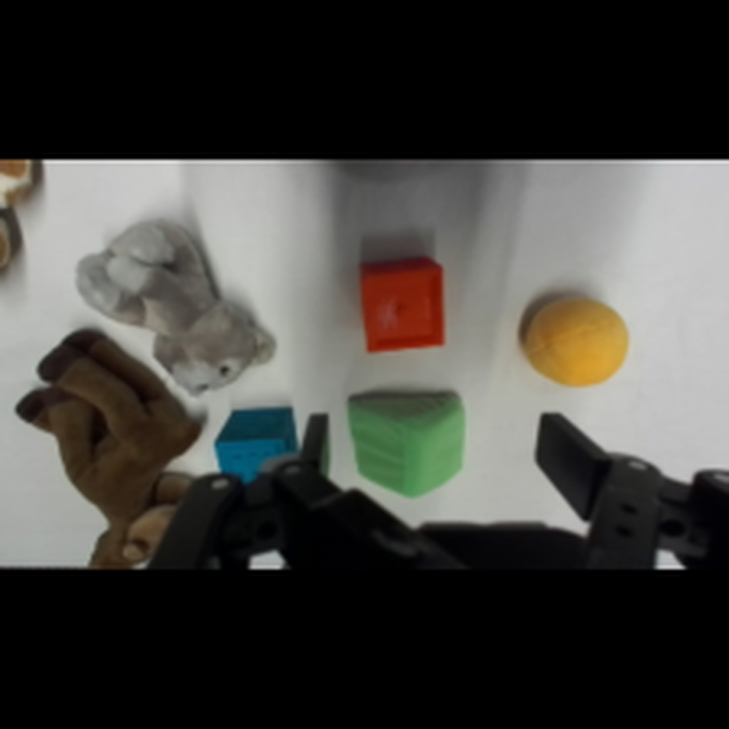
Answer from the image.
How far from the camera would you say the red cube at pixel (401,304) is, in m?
0.280 metres

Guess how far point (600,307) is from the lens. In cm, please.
29.1 centimetres

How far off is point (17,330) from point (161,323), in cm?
15.7 centimetres

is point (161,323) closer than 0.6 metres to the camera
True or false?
true

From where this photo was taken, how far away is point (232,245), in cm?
31.0 centimetres

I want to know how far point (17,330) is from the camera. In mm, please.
334 millimetres

